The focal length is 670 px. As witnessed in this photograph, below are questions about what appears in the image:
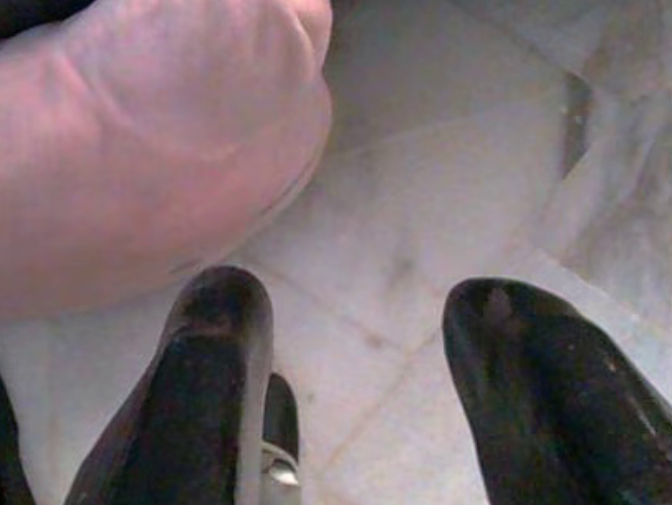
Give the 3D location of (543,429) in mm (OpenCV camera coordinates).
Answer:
(21, 18, 69)

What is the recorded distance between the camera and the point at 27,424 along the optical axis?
25.05 inches

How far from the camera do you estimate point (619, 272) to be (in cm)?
66.6

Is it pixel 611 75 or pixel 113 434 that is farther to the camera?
pixel 611 75

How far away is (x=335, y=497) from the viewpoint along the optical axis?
605 mm

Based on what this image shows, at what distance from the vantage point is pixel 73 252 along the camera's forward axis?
1.196 feet

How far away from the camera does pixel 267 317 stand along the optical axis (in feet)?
0.301

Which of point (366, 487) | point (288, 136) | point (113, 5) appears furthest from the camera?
point (366, 487)

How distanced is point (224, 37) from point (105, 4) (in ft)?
0.190

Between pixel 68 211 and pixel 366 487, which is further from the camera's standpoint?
pixel 366 487

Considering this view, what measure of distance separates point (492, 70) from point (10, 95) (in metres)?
0.503

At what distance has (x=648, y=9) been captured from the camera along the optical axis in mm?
716

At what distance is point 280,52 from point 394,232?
0.343m

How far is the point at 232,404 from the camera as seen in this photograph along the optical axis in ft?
0.211

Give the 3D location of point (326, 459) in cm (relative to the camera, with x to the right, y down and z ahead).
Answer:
(-0.9, 19.1, 60.8)

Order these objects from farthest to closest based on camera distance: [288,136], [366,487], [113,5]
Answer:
[366,487] > [288,136] > [113,5]

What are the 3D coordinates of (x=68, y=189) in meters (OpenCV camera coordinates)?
(-0.136, -0.032, 0.328)

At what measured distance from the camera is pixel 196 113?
0.330m

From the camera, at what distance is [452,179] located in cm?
65.6

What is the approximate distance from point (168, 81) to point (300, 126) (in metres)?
0.122

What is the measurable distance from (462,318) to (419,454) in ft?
1.797

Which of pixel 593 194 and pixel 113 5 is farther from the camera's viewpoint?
pixel 593 194

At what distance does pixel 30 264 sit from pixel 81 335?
30.8 cm
